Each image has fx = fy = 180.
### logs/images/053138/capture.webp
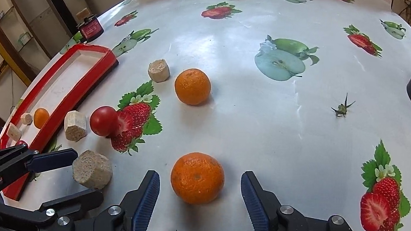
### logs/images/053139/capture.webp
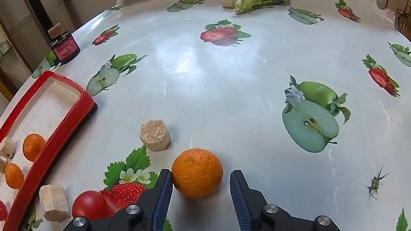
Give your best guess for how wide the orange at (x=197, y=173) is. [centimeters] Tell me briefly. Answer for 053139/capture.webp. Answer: 3.4 centimetres or so.
